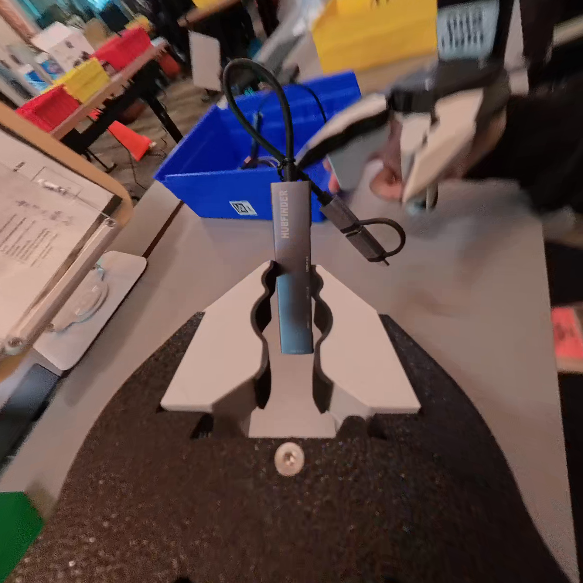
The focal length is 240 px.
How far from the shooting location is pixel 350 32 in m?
0.524

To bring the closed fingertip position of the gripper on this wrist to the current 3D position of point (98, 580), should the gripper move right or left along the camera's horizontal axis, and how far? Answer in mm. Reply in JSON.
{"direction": "left", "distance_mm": 29}

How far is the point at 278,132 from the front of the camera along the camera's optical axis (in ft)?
1.539

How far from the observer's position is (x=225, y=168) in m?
0.520

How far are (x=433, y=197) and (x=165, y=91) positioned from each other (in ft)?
18.386

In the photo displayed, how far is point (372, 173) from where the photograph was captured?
0.384 m

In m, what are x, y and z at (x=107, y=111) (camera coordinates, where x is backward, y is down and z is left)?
(-1.490, -1.098, 1.120)

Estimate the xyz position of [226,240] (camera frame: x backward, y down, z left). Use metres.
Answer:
(-0.421, -0.088, 0.111)

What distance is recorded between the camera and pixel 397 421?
0.061 meters

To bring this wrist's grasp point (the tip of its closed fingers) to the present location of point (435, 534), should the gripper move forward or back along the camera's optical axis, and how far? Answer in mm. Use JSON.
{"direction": "back", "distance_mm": 112}

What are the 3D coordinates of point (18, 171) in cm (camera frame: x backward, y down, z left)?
(-32.6, -16.1, 36.4)

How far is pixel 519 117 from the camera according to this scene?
22.4 cm

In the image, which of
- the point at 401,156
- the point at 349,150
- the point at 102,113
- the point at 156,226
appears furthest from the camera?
the point at 102,113

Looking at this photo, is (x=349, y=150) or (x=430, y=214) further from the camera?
(x=430, y=214)

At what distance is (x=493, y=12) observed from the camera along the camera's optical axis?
0.165 metres

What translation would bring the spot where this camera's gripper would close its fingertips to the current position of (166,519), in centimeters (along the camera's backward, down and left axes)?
(11.1, 5.4, 2.2)

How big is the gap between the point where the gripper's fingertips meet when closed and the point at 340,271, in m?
0.171

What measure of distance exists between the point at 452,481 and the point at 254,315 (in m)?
0.071

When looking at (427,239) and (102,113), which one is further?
(102,113)

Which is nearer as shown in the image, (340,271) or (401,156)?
(401,156)

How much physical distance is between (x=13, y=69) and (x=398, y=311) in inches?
137.11

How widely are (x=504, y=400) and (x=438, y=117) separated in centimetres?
21.7

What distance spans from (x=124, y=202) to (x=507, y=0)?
485 mm

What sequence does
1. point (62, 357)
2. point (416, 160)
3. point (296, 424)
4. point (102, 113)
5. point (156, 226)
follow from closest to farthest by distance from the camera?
point (416, 160)
point (296, 424)
point (62, 357)
point (156, 226)
point (102, 113)

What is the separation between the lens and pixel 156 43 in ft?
5.309

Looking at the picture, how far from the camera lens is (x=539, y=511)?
0.533ft

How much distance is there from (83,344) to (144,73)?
6.700ft
